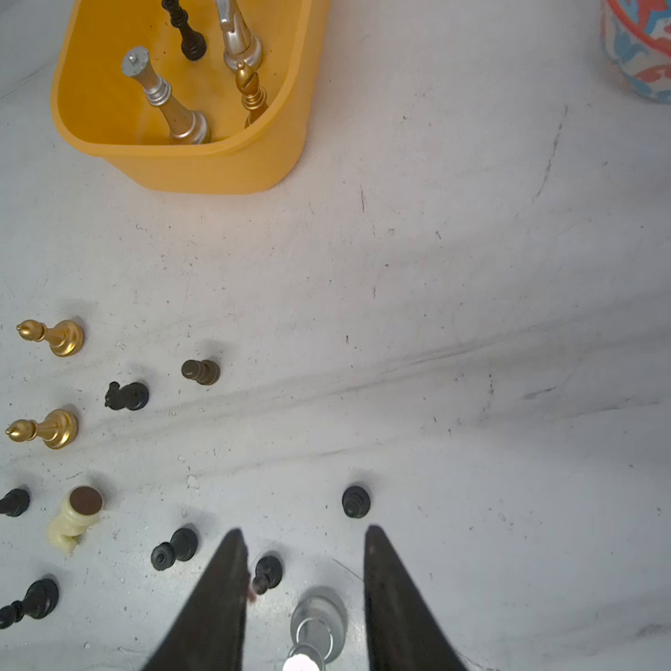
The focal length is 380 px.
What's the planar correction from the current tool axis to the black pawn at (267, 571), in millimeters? 21 mm left, 115 mm down
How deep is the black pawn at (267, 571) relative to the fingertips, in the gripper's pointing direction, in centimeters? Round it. approximately 7 cm
